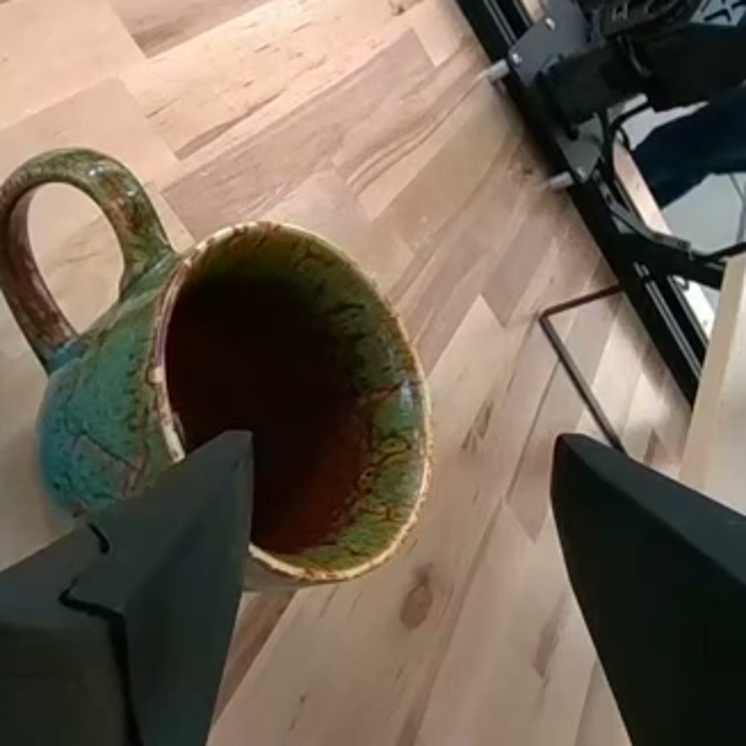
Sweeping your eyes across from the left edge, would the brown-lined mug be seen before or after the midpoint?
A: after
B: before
B
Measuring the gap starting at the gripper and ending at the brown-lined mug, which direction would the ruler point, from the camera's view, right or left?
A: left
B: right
A
